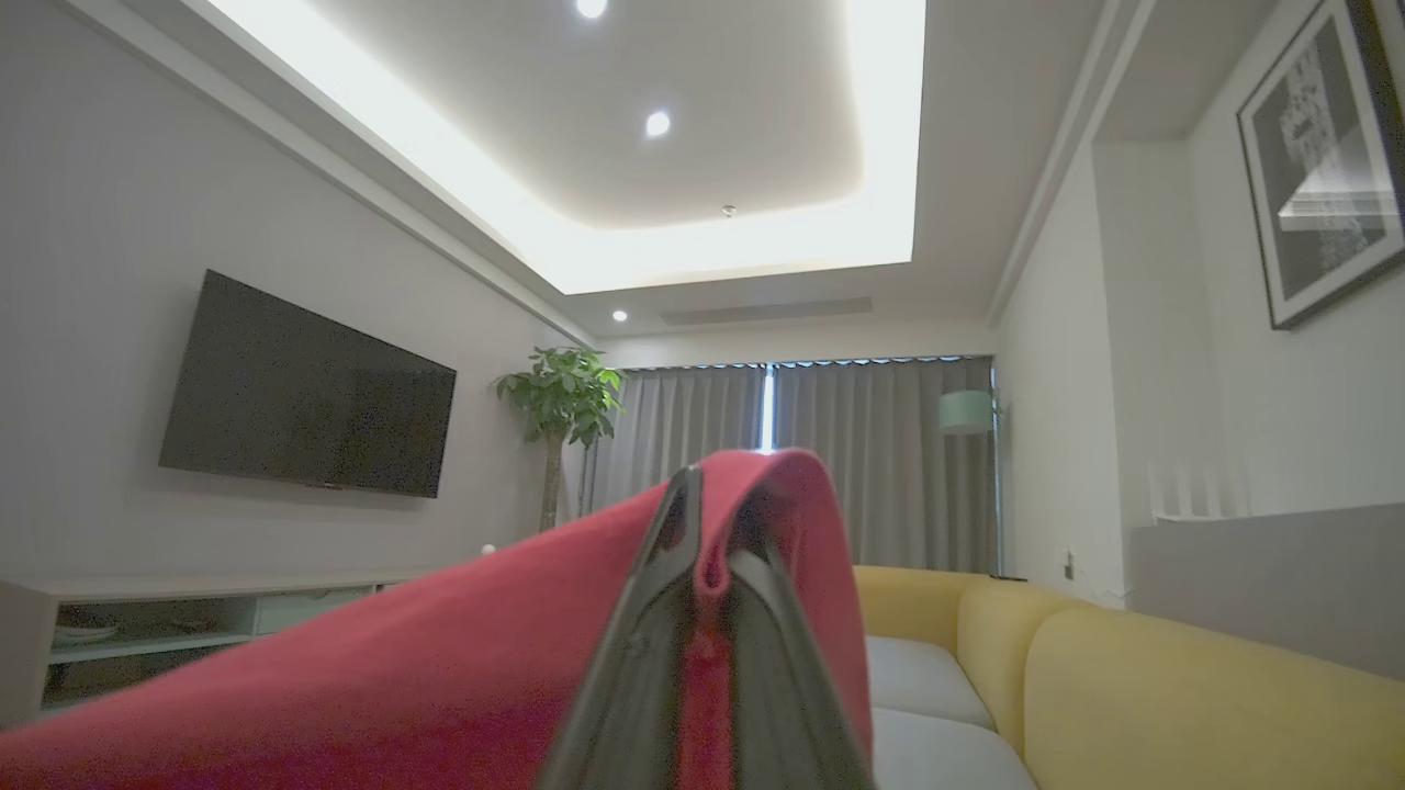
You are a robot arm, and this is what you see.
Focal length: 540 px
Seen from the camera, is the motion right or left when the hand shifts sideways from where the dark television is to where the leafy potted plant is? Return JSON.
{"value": "right"}
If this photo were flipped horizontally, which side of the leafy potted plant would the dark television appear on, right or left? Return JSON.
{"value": "right"}
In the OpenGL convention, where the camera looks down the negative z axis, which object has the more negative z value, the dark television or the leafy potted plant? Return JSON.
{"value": "the leafy potted plant"}
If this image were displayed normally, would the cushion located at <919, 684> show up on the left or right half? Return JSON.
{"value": "right"}
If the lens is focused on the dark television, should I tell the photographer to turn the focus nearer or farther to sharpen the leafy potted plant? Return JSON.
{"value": "farther"}
